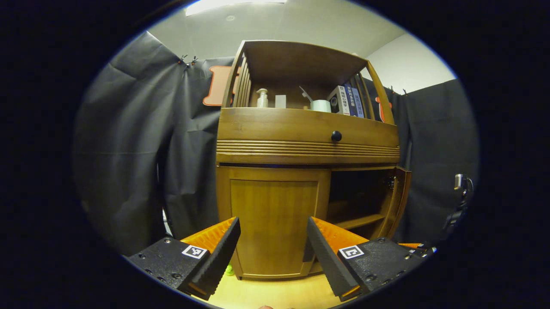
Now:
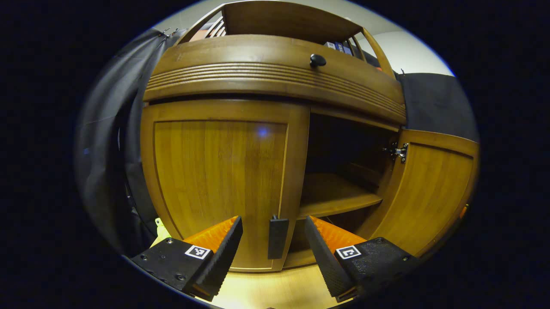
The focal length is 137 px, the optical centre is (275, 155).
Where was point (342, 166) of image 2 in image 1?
[354, 194]
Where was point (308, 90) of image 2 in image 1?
[330, 159]
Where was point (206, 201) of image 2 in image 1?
[265, 228]
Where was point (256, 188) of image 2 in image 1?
[300, 218]
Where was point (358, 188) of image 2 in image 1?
[366, 211]
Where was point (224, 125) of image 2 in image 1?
[282, 184]
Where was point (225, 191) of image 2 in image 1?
[280, 221]
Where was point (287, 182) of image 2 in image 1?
[318, 213]
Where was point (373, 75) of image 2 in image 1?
[374, 130]
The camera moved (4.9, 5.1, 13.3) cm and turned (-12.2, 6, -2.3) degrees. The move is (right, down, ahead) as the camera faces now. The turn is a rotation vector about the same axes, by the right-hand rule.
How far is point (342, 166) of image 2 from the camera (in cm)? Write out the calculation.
In image 1: (354, 194)
Lens distortion: too large to triangulate
Depth ~ 48.0 cm
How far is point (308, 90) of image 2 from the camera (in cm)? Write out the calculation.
In image 1: (330, 159)
Lens distortion: too large to triangulate
Depth ~ 16.4 cm
